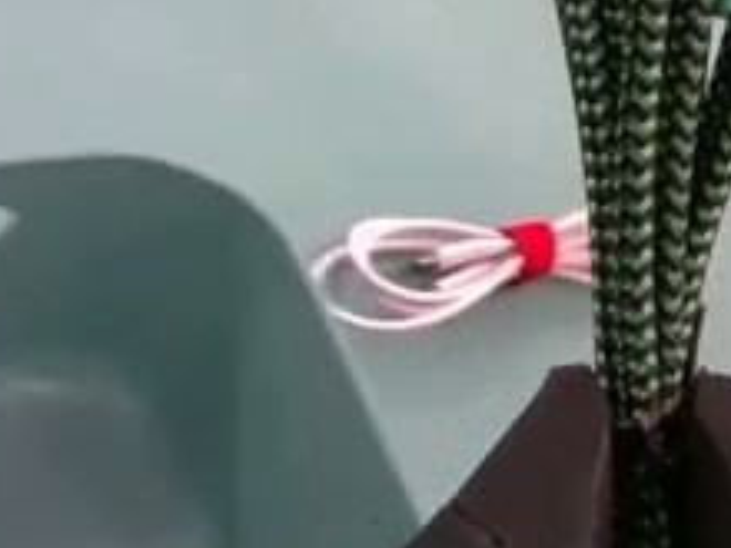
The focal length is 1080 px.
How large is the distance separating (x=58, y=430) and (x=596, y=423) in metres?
0.213

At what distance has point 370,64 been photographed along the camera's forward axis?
384 millimetres

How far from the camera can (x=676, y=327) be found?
95mm

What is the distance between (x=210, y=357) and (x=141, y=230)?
0.038m

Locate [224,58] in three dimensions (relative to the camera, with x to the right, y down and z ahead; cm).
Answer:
(-4.4, -7.1, 35.9)

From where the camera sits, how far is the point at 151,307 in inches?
10.65

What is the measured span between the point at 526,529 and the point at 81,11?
307 millimetres

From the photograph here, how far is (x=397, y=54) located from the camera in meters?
0.392

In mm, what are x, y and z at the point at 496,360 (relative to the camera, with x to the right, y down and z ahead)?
(43, 28, 346)

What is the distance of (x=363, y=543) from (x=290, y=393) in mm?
37

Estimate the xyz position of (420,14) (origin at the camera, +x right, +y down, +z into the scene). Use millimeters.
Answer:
(22, -98, 406)

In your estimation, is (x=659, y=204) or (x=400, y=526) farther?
(x=400, y=526)

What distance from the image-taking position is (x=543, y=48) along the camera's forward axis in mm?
425

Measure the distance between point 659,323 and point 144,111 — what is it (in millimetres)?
265

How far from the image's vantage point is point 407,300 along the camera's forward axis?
0.334 meters

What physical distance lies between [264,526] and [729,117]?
0.192 metres

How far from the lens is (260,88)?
359 mm

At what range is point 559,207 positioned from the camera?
388mm

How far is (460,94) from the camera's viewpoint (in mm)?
394
